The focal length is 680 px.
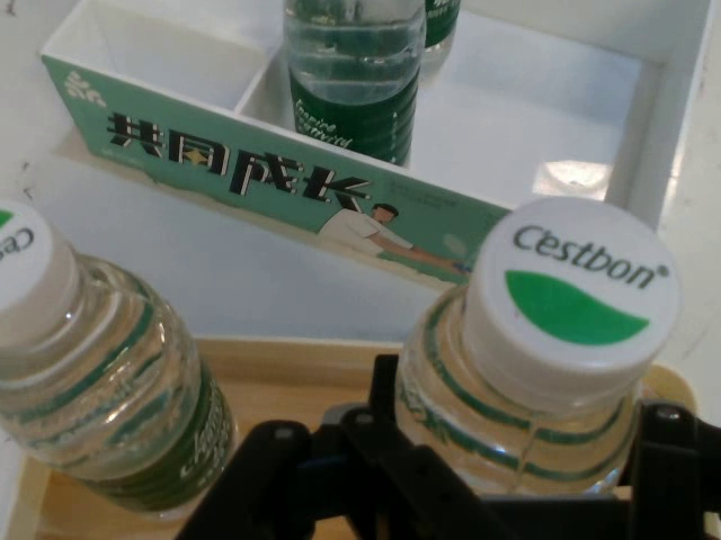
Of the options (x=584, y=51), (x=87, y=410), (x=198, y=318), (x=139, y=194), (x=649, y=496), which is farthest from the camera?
(x=584, y=51)

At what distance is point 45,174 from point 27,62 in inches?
3.58

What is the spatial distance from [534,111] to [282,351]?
0.703 feet

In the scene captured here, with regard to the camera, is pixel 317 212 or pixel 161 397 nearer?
pixel 161 397

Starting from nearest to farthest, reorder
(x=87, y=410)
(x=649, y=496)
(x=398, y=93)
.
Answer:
1. (x=649, y=496)
2. (x=87, y=410)
3. (x=398, y=93)

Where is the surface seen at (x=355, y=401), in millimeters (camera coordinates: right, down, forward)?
(-3, 64, 329)

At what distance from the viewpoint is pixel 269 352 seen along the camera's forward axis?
330mm

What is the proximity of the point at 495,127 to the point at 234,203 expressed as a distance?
160 mm

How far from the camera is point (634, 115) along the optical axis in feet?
1.353

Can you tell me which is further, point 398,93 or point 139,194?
point 139,194

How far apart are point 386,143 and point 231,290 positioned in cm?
11.4

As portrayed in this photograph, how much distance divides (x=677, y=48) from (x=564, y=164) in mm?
95

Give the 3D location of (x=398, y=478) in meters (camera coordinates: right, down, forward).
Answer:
(0.006, 0.033, 0.107)

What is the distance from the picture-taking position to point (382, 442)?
0.411 ft

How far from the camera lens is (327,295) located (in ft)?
1.181

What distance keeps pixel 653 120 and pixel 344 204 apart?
18.8cm

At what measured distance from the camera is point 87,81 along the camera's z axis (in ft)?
1.115

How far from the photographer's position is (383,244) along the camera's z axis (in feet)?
1.188

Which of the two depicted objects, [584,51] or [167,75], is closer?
[167,75]

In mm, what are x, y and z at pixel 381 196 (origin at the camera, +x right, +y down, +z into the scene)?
(10, -35, 325)

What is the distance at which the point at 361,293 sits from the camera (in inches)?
14.20

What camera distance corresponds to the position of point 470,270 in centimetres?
35.0

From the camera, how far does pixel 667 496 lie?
104mm
